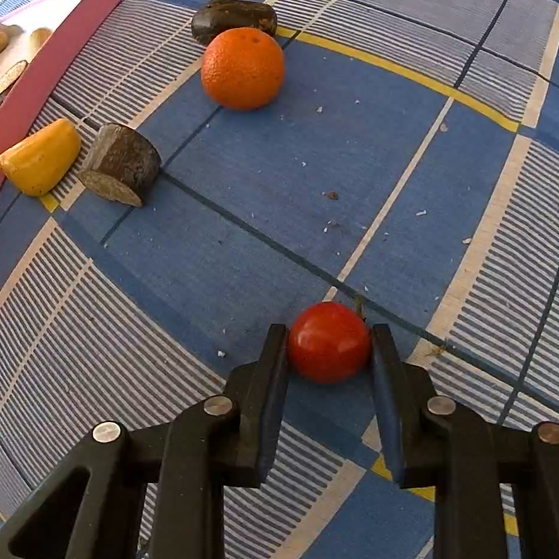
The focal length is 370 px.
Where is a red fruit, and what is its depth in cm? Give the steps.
Position in the image: (328, 341)
Edge pixels: (288, 342), (371, 342)
Size in the image = 371 - 288 = 83 px
Actual size ≈ 2.6 cm
Depth = focal length × actual size / size in the image = 370 × 2.6 / 83 = 11.6 cm
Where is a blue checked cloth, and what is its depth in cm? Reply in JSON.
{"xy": [547, 153], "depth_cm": 15.3}
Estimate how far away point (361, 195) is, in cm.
14.9
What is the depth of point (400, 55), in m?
0.18
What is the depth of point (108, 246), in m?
0.14
